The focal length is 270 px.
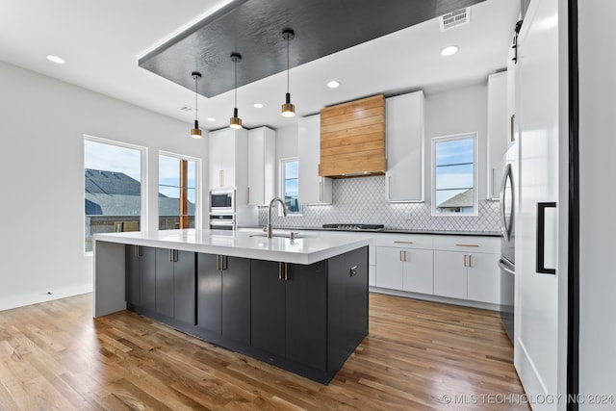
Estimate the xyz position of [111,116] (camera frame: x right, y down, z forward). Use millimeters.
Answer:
(-3007, -1353, 4191)

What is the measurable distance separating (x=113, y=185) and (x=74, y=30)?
7.69ft

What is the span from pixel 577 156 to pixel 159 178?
5321 millimetres

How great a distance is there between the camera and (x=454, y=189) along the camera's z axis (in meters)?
3.92

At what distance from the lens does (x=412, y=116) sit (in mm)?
3854

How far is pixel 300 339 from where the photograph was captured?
190 cm

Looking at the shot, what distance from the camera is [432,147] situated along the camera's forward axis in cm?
406

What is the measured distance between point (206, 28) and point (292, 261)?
85.1 inches

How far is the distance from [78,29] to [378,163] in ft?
11.9

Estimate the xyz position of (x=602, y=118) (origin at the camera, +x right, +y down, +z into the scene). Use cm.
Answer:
(103, -30, 96)

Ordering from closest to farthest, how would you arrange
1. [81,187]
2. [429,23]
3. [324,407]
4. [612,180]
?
[612,180], [324,407], [429,23], [81,187]

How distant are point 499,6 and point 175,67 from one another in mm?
3119

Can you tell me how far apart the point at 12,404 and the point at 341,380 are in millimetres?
1979

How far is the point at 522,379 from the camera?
1.76 m

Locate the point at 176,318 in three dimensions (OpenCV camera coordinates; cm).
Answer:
(-126, 108, 263)

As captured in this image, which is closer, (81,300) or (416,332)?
(416,332)

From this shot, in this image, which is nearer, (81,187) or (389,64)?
(389,64)

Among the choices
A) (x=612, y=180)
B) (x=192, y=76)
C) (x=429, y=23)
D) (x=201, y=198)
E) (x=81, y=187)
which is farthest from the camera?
(x=201, y=198)

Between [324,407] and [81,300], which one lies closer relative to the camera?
[324,407]

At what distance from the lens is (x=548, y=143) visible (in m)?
1.28

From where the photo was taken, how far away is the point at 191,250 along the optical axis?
2244 mm

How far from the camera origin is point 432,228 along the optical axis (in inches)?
159

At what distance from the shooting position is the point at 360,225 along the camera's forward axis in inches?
176
